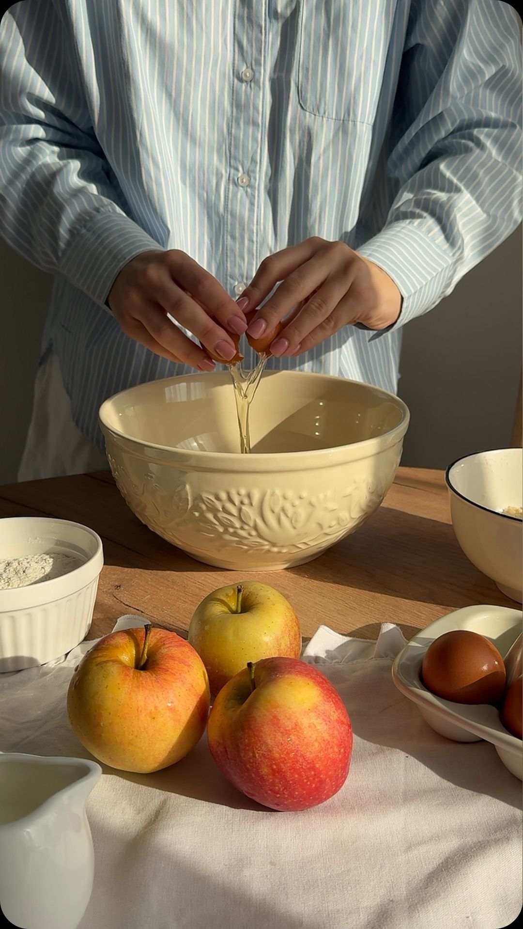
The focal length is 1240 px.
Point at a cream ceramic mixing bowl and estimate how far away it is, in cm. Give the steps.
Pixel: (264, 485)
Edge pixels: (111, 465), (397, 463)
Size in pixels = √((397 − 111)² + (465 − 463)²) = 286 px
True size ≈ 21.6 cm
Distance = focal length × true size / size in pixels = 1240 × 21.6 / 286 = 93.7 cm
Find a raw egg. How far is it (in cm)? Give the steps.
Pixel: (464, 668)
Edge pixels: (424, 653), (504, 684)
Size in pixels = √((504 − 424)² + (684 − 653)²) = 86 px
True size ≈ 5.1 cm
Distance = focal length × true size / size in pixels = 1240 × 5.1 / 86 = 73.5 cm
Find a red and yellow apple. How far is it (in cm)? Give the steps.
Pixel: (282, 734)
Edge pixels: (246, 667), (318, 803)
Size in pixels = √((318 − 246)² + (803 − 667)²) = 154 px
True size ≈ 8.5 cm
Distance = focal length × true size / size in pixels = 1240 × 8.5 / 154 = 68.4 cm
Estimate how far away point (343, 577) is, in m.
0.941
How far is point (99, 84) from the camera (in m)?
1.176
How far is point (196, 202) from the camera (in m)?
1.228
